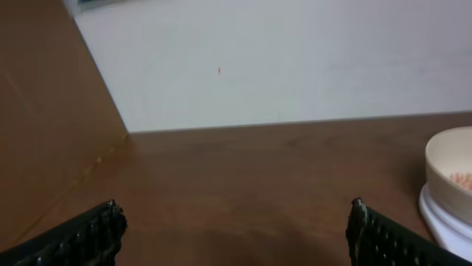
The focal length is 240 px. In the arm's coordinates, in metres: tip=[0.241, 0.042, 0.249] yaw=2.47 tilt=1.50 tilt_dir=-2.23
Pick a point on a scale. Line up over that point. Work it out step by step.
Scale: pixel (451, 231)
Spot straight below the gripper: below the image
Offset right in the image ≈ 0.241 m
Offset up in the image ≈ 0.138 m
Image right, in the arm's axes = (cos(yaw), sin(yaw)) = (cos(2.47), sin(2.47)) = (-0.783, 0.622)
Image up, in the arm's axes = (-sin(yaw), cos(yaw)) = (-0.622, -0.783)
Move = offset right × image right + offset up × image up = 0.241 × (-0.783, 0.622) + 0.138 × (-0.622, -0.783) = (-0.275, 0.042) m
Target = tip + move = (0.241, 0.042) + (-0.275, 0.042) = (-0.034, 0.084) m
Length of the move = √((-0.275)² + 0.042²) = 0.278 m
Lined up before moving (within 0.02 m)? 0.278 ≥ 0.02, so no
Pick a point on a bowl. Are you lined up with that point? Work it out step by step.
Bowl: pixel (450, 145)
Spot straight below the gripper: below the image
Offset right in the image ≈ 0.295 m
Offset up in the image ≈ 0.237 m
Image right, in the arm's axes = (cos(yaw), sin(yaw)) = (cos(2.47), sin(2.47)) = (-0.783, 0.622)
Image up, in the arm's axes = (-sin(yaw), cos(yaw)) = (-0.622, -0.783)
Move = offset right × image right + offset up × image up = 0.295 × (-0.783, 0.622) + 0.237 × (-0.622, -0.783) = (-0.378, -0.002) m
Target = tip + move = (0.241, 0.042) + (-0.378, -0.002) = (-0.137, 0.040) m
Length of the move = √((-0.378)² + (-0.002)²) = 0.378 m
Lined up (within 0.02 m)? 0.378 ≥ 0.02, so no
